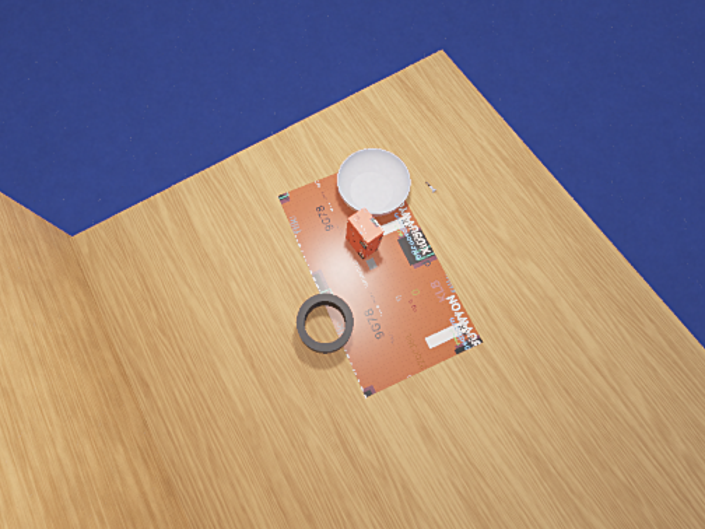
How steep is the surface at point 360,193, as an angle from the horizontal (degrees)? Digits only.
1

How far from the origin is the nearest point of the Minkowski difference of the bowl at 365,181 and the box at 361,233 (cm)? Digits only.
1.1

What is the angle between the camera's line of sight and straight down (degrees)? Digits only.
16

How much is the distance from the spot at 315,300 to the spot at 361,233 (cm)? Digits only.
15.1

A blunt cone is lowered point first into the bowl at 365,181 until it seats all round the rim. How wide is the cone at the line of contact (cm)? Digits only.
14.5

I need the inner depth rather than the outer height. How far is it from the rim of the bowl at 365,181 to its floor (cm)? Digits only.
5.1

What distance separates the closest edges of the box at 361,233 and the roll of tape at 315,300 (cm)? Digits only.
9.8

